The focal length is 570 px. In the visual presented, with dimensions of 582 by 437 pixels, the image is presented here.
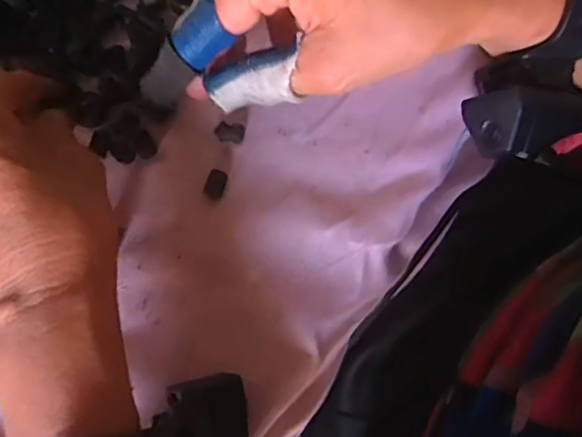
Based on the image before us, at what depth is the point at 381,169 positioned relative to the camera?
295 millimetres

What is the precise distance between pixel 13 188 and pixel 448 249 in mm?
235

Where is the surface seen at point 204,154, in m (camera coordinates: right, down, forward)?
(-0.045, -0.033, 0.299)

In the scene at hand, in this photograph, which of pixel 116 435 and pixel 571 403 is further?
pixel 571 403

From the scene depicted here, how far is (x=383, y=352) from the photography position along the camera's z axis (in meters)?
0.344

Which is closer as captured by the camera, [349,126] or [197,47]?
[197,47]

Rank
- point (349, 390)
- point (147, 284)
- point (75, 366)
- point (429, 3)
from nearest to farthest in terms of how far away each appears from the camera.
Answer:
point (75, 366)
point (429, 3)
point (147, 284)
point (349, 390)

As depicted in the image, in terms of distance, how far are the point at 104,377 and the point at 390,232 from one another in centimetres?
15.0

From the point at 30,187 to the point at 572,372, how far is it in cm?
23.1

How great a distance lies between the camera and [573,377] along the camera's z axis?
0.236 m

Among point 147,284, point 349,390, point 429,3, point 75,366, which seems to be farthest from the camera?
point 349,390

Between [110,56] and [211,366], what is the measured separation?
17.1 cm

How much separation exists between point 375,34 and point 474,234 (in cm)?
15.3

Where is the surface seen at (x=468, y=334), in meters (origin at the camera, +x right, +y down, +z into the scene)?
(0.106, 0.069, 0.341)

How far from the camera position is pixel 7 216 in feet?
0.719

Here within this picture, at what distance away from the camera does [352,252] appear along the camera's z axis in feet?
0.919

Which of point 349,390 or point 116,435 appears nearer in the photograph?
point 116,435

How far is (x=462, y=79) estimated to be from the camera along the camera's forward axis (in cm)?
29.7

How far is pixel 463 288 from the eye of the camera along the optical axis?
342 mm

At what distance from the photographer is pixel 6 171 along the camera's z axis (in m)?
0.221

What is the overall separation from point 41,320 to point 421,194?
0.608ft

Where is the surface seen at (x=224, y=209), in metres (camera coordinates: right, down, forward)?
(-0.033, -0.005, 0.291)

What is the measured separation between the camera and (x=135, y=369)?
274 millimetres
